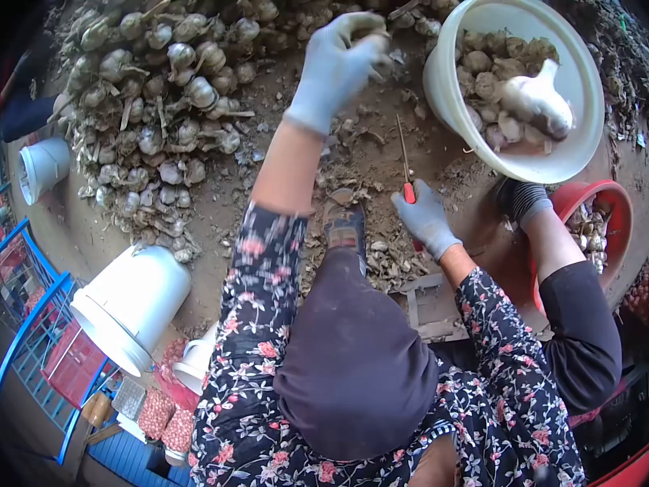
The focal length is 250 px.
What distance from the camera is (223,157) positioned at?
518 millimetres

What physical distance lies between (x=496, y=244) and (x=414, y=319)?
284mm

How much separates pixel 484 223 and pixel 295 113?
491 millimetres

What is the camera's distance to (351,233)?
502mm

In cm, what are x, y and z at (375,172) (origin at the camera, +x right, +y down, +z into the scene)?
(10.2, -14.5, 48.7)

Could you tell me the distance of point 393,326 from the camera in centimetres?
19.7

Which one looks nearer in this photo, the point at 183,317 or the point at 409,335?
the point at 409,335

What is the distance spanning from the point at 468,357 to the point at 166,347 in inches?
50.04

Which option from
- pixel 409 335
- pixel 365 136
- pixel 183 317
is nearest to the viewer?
pixel 409 335

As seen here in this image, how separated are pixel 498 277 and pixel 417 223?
1.298ft

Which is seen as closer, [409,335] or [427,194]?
[409,335]

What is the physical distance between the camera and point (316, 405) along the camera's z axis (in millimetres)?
136

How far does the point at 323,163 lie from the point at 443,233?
0.276m

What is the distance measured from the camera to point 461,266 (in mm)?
314

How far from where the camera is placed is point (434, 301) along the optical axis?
647 mm

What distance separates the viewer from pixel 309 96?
0.206m

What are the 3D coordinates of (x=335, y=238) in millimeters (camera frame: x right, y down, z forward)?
(23, -10, 525)

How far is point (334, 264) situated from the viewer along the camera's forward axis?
1.074 feet

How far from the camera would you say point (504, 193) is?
1.345 ft

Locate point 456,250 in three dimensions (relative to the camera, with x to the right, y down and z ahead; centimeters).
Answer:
(18.6, 0.9, 32.0)

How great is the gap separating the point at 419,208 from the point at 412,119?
0.199m

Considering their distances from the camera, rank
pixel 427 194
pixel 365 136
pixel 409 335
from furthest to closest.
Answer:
pixel 365 136 > pixel 427 194 > pixel 409 335
